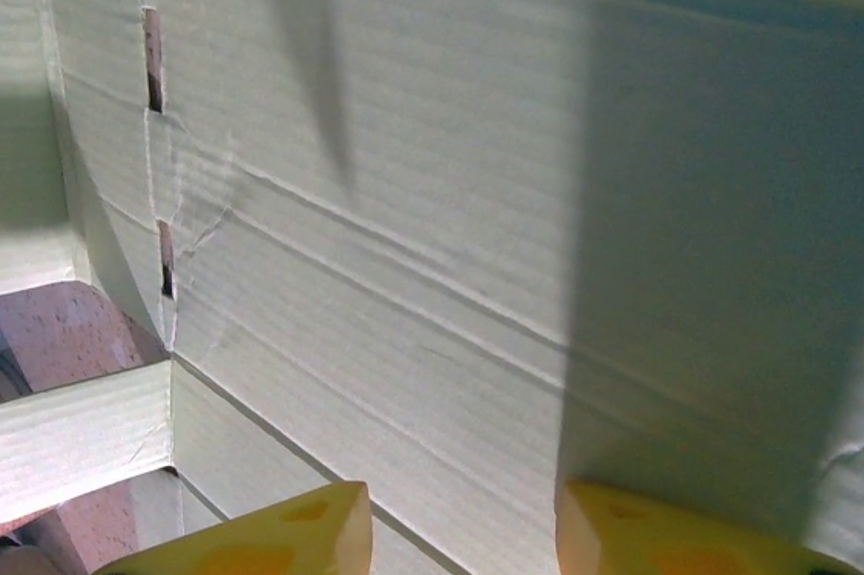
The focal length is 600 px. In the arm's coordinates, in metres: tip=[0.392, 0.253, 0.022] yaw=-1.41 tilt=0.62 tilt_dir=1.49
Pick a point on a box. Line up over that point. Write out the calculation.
Box: at (482, 209)
Where the gripper would land: (496, 480)
Gap right in the image ≈ -0.002 m
Gap up in the image ≈ 0.046 m
Image right, in the arm's axes = (cos(yaw), sin(yaw)) = (cos(-1.41), sin(-1.41)) = (0.160, -0.987)
Image up, in the arm's axes = (-sin(yaw), cos(yaw)) = (0.987, 0.160)
Move = gap right · image right + gap up · image up = -0.002 · (0.160, -0.987) + 0.046 · (0.987, 0.160) = (0.045, 0.009) m
Target = tip + move = (0.392, 0.253) + (0.045, 0.009) = (0.437, 0.262) m
Distance to move = √(0.045² + 0.009²) = 0.046 m
Lined up already (within 0.02 m)? 0.046 ≥ 0.02, so no
